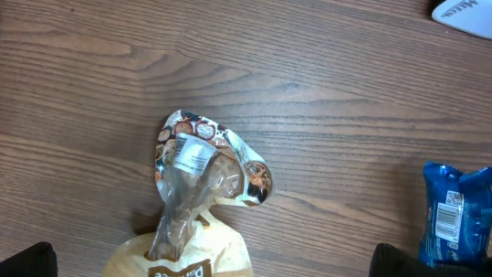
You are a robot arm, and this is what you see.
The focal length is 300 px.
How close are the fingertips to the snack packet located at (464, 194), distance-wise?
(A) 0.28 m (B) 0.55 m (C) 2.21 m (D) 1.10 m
A
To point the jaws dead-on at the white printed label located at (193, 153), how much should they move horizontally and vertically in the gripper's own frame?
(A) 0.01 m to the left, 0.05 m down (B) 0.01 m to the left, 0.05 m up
A
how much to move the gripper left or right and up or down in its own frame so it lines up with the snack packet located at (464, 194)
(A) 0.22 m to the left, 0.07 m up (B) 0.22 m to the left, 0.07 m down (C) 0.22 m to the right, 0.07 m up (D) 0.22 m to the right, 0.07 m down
D
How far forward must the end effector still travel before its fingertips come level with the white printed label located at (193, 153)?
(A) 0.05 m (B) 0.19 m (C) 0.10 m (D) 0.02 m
B
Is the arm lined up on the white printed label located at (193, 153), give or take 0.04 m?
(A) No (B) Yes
A
